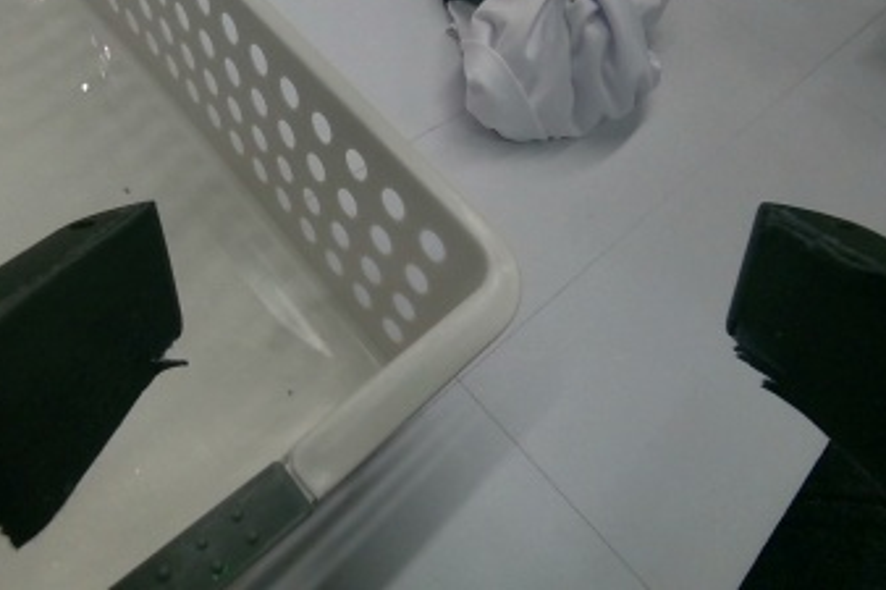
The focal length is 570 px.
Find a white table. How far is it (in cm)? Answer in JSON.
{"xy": [654, 394], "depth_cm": 21.1}
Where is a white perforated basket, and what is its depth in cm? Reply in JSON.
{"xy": [433, 268], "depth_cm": 14.4}
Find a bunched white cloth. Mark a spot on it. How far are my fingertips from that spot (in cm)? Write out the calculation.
Where the fingertips would meet: pixel (436, 250), depth ≈ 10.8 cm
Bunched white cloth: pixel (564, 40), depth ≈ 23.2 cm
Ahead = object depth - fingertip depth = 23.2 - 10.8 = 12.4 cm
Right of the fingertips ≈ 5.8 cm
Down from the fingertips ≈ -9.2 cm
Distance = sqrt(ahead^2 + right^2 + down^2) = sqrt(12.4^2 + 5.8^2 + (-9.2)^2) = 16.5 cm
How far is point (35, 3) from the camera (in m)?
0.250
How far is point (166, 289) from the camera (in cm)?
8.6
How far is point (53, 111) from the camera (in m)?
0.223
